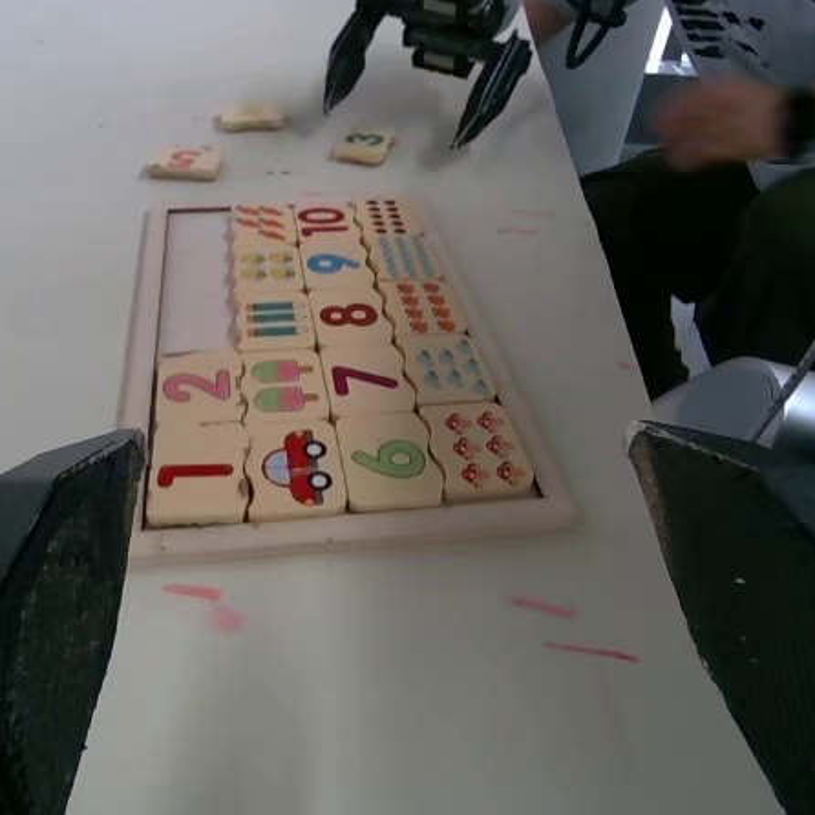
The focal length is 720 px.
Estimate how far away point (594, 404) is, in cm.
24.5
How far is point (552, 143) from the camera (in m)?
0.424
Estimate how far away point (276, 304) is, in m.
0.274
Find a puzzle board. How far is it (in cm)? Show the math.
Location: (318, 386)
Opposite edges: (122, 388), (503, 361)
Apparent size = √((503 − 122)² + (388 − 361)²) = 382 px
Real size ≈ 13.3 cm
Distance from the camera = focal length × real size ÷ apparent size = 720 × 13.3 ÷ 382 = 25.1 cm
